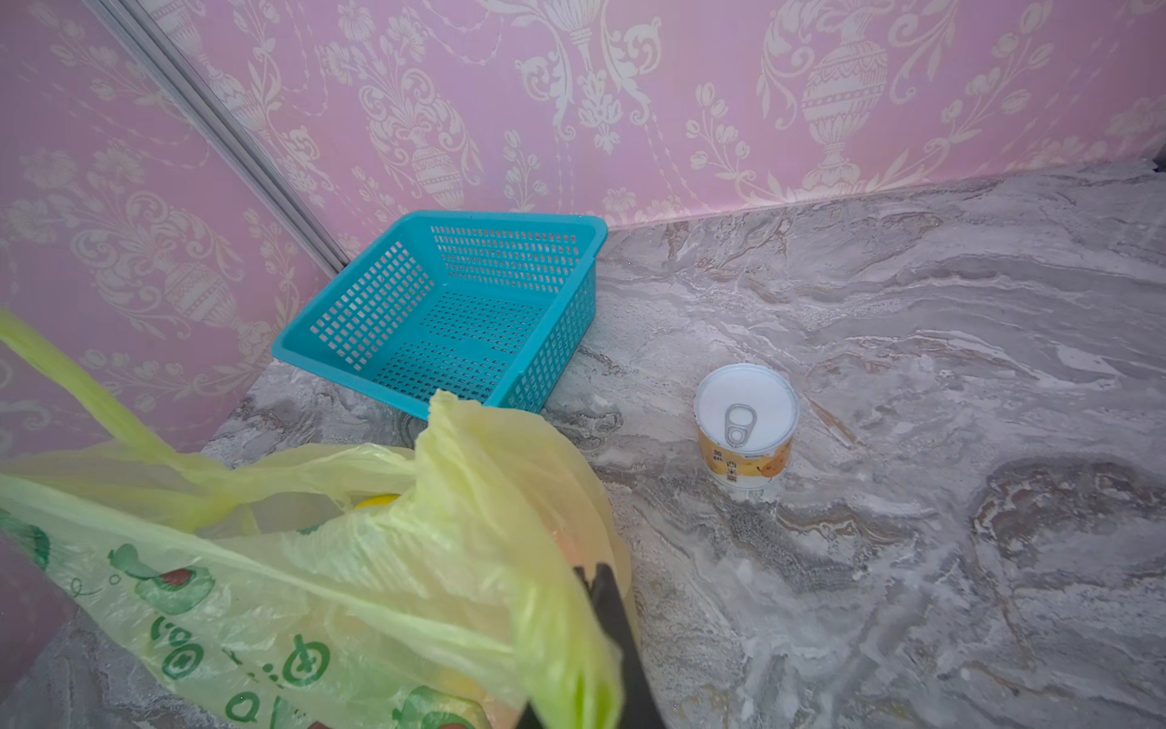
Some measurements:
The distance between the camera and the teal perforated basket at pixel [459, 310] comes out to 59.5 centimetres.
The real width of the small can at pixel [747, 408] is roughly 7.0 centimetres.
